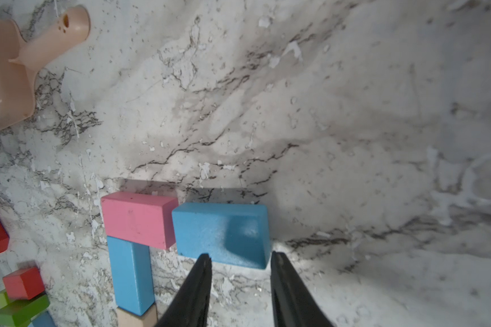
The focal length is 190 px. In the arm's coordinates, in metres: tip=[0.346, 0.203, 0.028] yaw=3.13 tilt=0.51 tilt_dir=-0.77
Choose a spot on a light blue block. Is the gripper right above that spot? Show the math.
Light blue block: at (219, 233)
Spot straight below the gripper: (242, 258)
Gap right in the picture ≈ -0.013 m
Gap up in the picture ≈ 0.011 m
Picture right, in the arm's axes = (cos(yaw), sin(yaw)) = (cos(3.13), sin(3.13)) = (-1.000, 0.012)
Picture up, in the arm's axes = (-sin(yaw), cos(yaw)) = (-0.012, -1.000)
Move = gap right · picture right + gap up · picture up = -0.013 · (-1.000, 0.012) + 0.011 · (-0.012, -1.000) = (0.013, -0.011) m
Goal = tip + move = (0.346, 0.203) + (0.013, -0.011) = (0.359, 0.192) m
Distance to move = √(0.013² + (-0.011)²) = 0.017 m
Lined up (within 0.02 m)? 0.017 < 0.02, so yes
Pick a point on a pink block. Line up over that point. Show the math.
Pink block: at (139, 219)
Spot straight below the gripper: (242, 258)
Gap right in the picture ≈ -0.075 m
Gap up in the picture ≈ 0.006 m
Picture right, in the arm's axes = (cos(yaw), sin(yaw)) = (cos(3.13), sin(3.13)) = (-1.000, 0.012)
Picture up, in the arm's axes = (-sin(yaw), cos(yaw)) = (-0.012, -1.000)
Move = gap right · picture right + gap up · picture up = -0.075 · (-1.000, 0.012) + 0.006 · (-0.012, -1.000) = (0.075, -0.007) m
Goal = tip + move = (0.346, 0.203) + (0.075, -0.007) = (0.421, 0.196) m
Distance to move = √(0.075² + (-0.007)²) = 0.075 m
Lined up before the move (within 0.02 m)? 0.075 ≥ 0.02, so no
